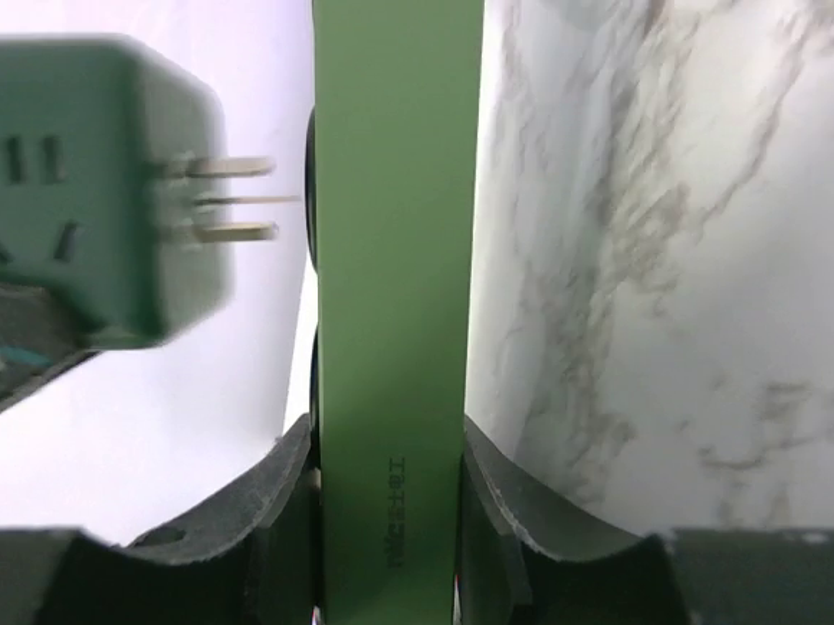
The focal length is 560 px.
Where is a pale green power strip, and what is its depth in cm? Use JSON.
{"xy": [396, 63], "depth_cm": 8.7}
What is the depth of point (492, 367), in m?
0.159
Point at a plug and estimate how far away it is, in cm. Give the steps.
Location: (84, 168)
Edge pixels: (116, 39), (116, 348)
Apparent size = 348 - 39 = 309 px
Real size ≈ 5.6 cm
Distance from the camera = focal length · real size / apparent size = 560 · 5.6 / 309 = 10.1 cm
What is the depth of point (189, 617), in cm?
5.2
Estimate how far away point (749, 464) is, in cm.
8.0
